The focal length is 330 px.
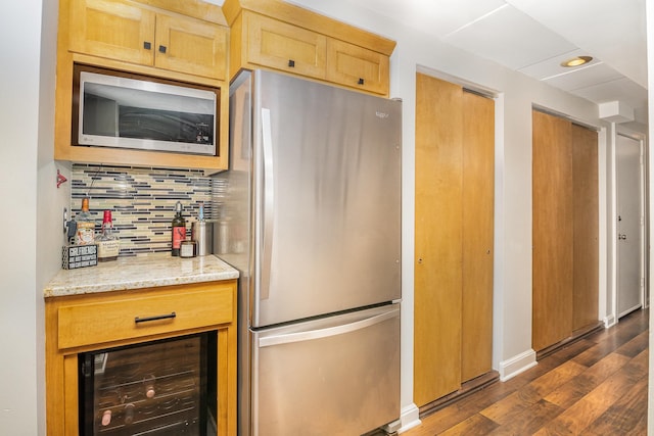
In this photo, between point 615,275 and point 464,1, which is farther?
point 615,275

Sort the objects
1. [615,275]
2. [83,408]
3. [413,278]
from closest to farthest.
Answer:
[83,408], [413,278], [615,275]

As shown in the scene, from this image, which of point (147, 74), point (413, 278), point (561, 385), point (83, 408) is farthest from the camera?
point (561, 385)

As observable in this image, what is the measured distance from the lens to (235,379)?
1.56 m

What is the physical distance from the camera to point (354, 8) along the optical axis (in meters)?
1.85

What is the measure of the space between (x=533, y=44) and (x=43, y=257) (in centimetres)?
305

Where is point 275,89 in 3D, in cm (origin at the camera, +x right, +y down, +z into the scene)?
(-23, -58, 148)

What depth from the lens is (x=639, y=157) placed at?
443cm

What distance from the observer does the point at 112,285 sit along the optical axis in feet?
4.18

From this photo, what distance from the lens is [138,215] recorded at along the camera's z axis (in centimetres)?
187

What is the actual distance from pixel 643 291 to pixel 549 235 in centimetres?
272

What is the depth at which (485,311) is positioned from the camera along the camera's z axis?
2.57m

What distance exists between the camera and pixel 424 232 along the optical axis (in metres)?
2.14

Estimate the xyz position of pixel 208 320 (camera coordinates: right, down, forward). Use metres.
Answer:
(-0.53, 0.46, 1.48)

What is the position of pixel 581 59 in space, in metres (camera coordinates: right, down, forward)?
(1.98, -1.23, 2.56)

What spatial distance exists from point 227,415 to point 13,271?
1041 mm

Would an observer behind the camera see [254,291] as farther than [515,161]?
No

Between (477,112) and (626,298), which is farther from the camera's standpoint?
(626,298)

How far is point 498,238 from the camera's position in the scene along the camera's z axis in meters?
2.64

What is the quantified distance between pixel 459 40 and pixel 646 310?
4598mm

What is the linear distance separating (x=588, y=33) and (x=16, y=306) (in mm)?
2892

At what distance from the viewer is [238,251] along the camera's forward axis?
1.59m

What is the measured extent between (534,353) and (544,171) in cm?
163
